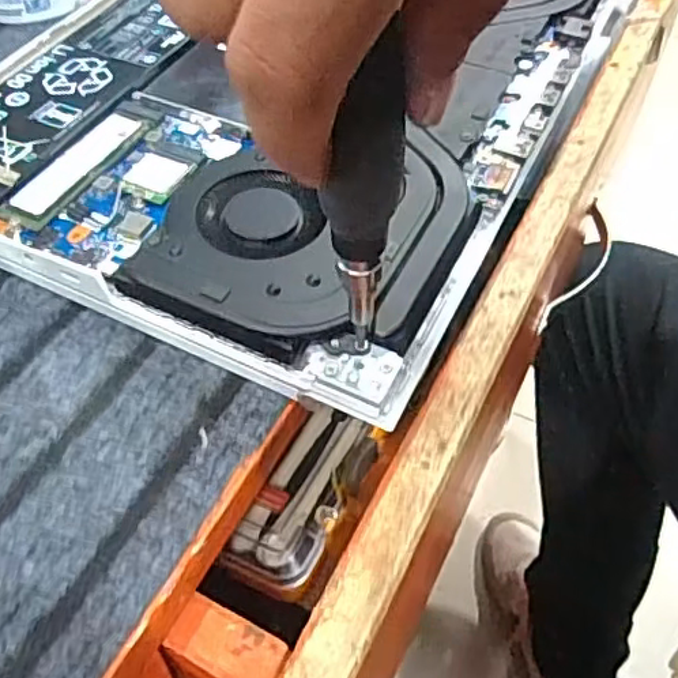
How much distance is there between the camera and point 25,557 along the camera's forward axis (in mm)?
218

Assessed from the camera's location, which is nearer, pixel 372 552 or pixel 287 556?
pixel 372 552

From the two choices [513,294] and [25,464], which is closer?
[25,464]

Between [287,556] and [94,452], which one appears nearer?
[94,452]

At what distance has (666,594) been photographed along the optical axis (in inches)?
34.89

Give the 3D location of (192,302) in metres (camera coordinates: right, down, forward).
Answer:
(-0.050, -0.012, 0.250)

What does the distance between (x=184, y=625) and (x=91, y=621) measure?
33 mm

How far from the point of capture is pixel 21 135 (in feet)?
1.003

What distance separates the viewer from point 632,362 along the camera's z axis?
0.578 m

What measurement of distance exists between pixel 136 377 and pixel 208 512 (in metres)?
0.056

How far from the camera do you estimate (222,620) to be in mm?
234

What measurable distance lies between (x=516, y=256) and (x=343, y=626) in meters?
0.158

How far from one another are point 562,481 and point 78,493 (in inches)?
23.45

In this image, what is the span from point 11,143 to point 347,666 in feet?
0.779

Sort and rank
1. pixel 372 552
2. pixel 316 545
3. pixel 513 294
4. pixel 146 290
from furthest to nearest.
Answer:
pixel 316 545
pixel 513 294
pixel 146 290
pixel 372 552

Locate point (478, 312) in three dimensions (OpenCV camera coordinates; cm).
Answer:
(5.1, -1.0, 28.4)

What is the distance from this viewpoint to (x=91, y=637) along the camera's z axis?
8.08 inches

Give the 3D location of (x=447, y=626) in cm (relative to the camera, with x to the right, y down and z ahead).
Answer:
(12.9, 34.9, 96.0)

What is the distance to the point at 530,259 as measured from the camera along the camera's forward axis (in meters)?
0.301

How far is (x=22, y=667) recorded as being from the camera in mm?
200

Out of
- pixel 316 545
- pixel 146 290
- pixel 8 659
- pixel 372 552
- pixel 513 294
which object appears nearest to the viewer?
pixel 8 659

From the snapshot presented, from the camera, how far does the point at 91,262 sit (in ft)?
0.880

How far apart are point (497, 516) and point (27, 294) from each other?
0.854 metres
